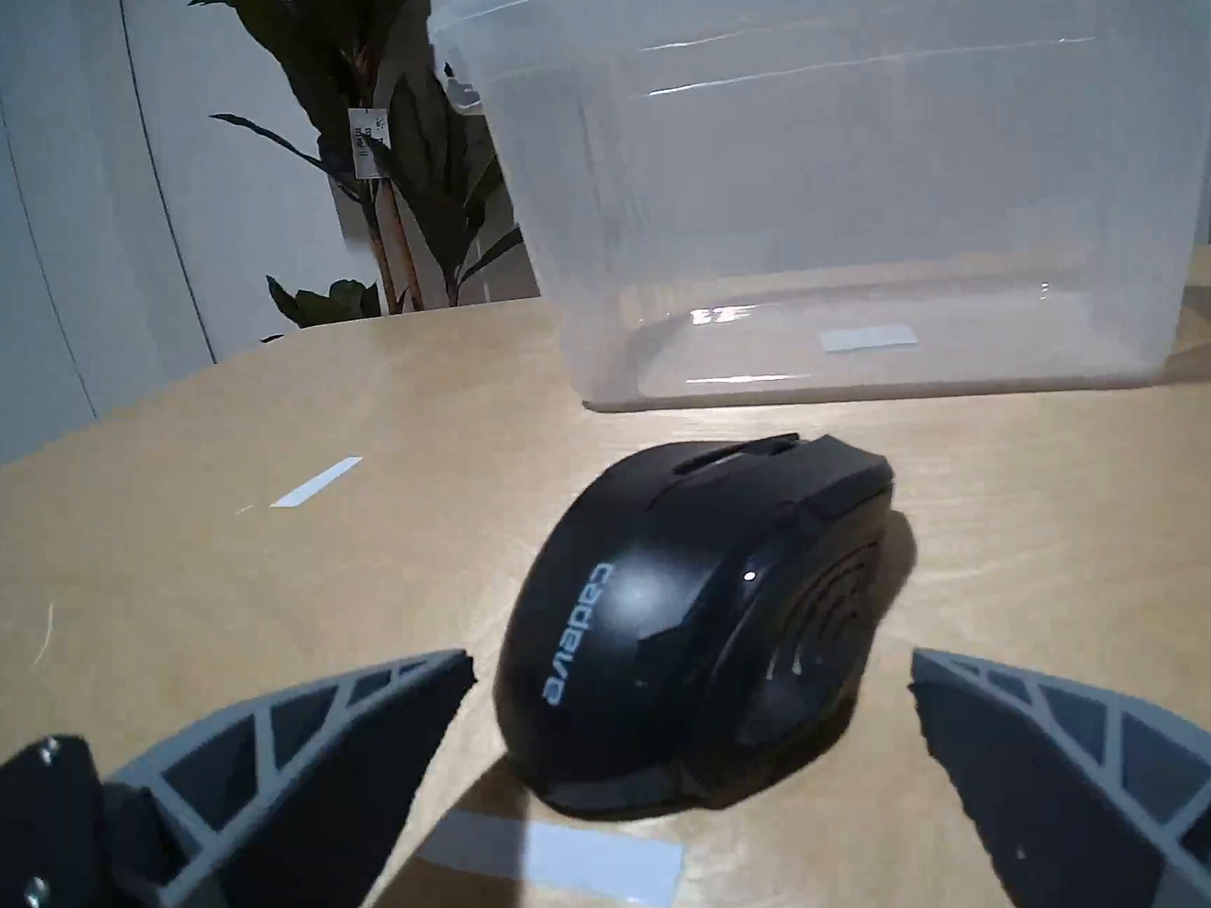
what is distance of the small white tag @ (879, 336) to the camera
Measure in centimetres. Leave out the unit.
25.2
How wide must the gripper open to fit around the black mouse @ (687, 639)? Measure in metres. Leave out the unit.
0.064
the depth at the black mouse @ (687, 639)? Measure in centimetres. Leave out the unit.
10.1
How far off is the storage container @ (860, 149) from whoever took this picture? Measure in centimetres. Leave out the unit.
21.8
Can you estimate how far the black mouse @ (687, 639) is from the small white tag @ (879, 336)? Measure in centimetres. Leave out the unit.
18.2
